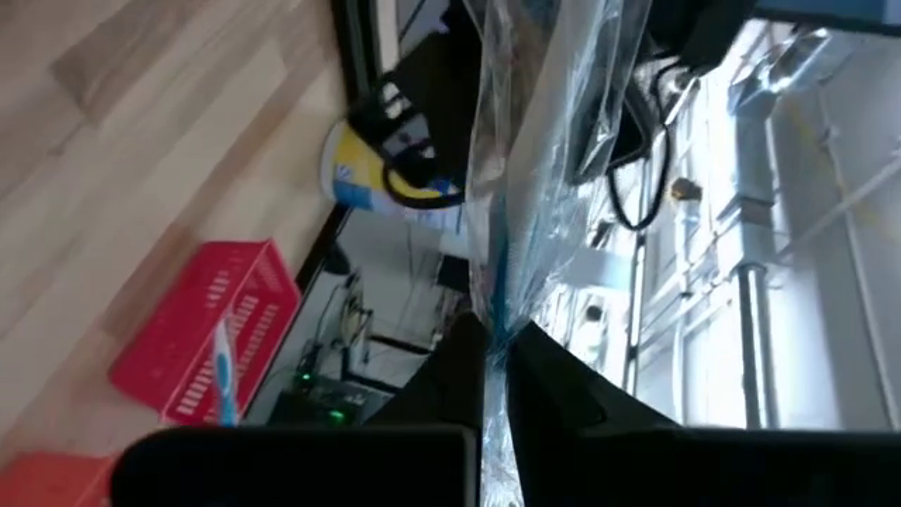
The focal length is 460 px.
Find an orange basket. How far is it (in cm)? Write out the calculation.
Position in the image: (235, 288)
Endpoints: (159, 413), (278, 254)
Apparent size = sqrt((278 - 159)^2 + (413 - 254)^2) = 199 px
True size ≈ 14.8 cm
Depth = focal length * true size / apparent size = 460 * 14.8 / 199 = 34.2 cm
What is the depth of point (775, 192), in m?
3.586
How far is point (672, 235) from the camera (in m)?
4.421
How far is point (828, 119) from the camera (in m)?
3.247
